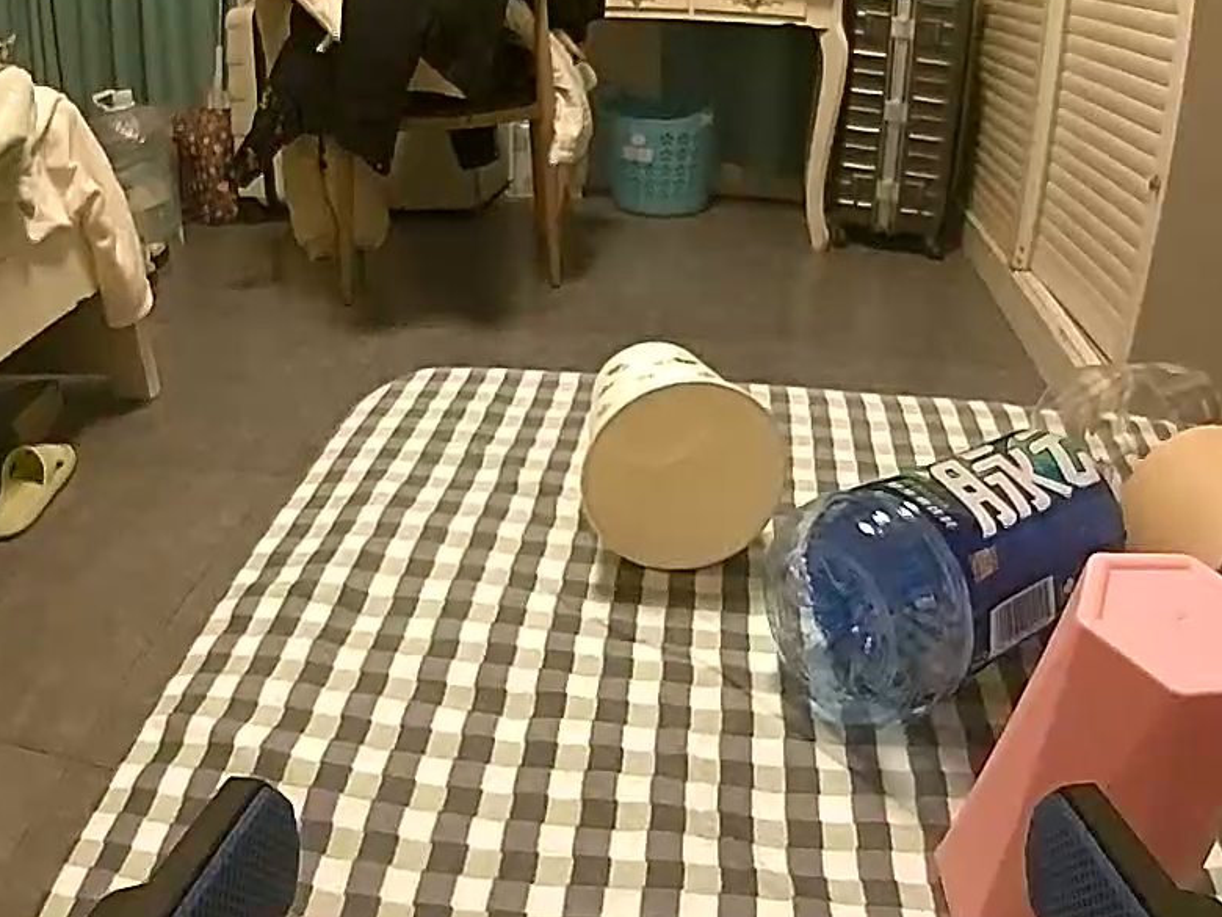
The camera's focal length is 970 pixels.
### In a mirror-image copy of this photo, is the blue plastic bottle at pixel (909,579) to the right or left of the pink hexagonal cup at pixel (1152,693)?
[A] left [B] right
[B] right

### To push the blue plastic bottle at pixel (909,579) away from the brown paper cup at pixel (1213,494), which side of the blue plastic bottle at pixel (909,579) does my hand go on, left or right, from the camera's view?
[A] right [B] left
[A] right

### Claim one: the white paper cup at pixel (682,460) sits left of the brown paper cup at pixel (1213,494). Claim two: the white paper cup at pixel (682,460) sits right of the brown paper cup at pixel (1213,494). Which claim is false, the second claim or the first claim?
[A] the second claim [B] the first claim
[A] the second claim

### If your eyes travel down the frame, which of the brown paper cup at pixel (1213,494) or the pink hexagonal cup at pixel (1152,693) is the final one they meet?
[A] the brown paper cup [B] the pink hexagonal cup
[B] the pink hexagonal cup

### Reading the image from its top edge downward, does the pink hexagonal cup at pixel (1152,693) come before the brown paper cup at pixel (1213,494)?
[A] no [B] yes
[A] no

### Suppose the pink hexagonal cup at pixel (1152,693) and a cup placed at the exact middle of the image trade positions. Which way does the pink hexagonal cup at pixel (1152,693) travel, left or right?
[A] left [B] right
[A] left

